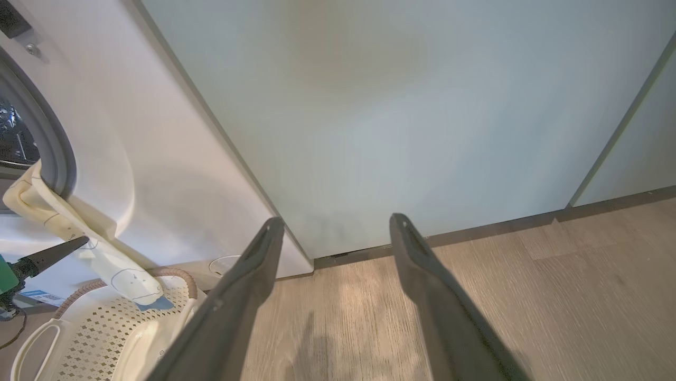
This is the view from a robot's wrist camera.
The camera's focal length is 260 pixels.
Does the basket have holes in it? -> Yes, many small holes
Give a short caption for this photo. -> Laundry area seen from a gripper
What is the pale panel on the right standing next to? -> The white washing machine
i need the depth for the surface at x=481, y=136
A rough figure will do. Reply in plain English. -> The distance from the camera to the surface at x=481, y=136 is 11 in.
Estimate depth: the washing machine at x=158, y=159. A rough figure will do. Reply in plain English. -> In camera coordinates, the washing machine at x=158, y=159 has a depth of 10 in.
What distance is the floor at x=554, y=275 from the camera at? A rough figure will do. Reply in plain English. -> From the viewpoint of this photo, the floor at x=554, y=275 is 17 in away.
